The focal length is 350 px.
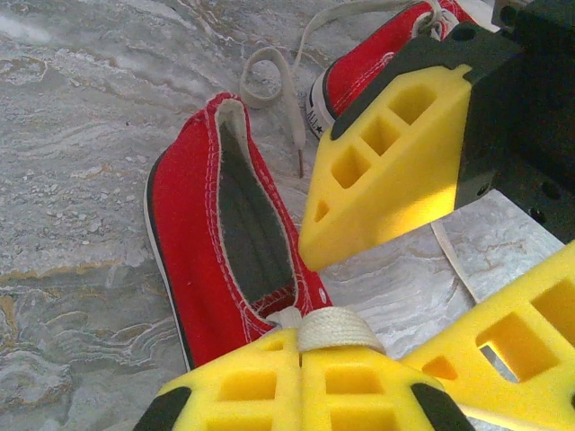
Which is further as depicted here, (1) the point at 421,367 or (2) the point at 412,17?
(2) the point at 412,17

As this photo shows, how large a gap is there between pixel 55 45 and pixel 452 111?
8.44 inches

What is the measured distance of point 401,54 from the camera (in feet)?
0.333

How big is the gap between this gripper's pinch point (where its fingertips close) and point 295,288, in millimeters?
52

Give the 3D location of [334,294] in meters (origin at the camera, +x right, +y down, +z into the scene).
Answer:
(0.027, 0.049, 0.222)

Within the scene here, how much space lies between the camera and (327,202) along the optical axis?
0.101 metres

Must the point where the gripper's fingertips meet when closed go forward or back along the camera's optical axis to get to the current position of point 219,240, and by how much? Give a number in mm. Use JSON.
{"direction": "forward", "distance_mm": 49}

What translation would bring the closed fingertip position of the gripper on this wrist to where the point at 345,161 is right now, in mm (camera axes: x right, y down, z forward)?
(14, -51, 11)

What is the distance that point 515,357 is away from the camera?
74 millimetres

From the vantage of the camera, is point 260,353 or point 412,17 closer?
point 260,353

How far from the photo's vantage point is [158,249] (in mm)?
161

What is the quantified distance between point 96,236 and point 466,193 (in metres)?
0.169

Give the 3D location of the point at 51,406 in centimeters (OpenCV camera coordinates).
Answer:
(-10.2, 8.1, 14.8)

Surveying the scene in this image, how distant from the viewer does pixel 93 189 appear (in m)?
0.181

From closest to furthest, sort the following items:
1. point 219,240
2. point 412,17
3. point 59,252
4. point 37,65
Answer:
point 219,240
point 59,252
point 37,65
point 412,17

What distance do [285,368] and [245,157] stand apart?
0.103 m

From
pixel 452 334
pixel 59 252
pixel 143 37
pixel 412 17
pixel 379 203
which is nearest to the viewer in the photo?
pixel 452 334

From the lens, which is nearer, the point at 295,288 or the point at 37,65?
the point at 295,288

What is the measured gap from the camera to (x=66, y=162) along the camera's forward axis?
179mm

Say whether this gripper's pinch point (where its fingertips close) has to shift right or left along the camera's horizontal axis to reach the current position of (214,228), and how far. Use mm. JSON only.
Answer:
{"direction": "left", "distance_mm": 33}

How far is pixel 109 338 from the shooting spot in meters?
0.164

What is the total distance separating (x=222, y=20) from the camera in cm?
25.1

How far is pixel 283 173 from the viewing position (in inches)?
9.19

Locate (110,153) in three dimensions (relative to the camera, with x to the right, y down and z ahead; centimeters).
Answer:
(-9.9, -3.4, 19.0)

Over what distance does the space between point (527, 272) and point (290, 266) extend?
9.2 centimetres

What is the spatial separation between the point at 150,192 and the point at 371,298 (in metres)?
0.151

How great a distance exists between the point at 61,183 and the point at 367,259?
0.608ft
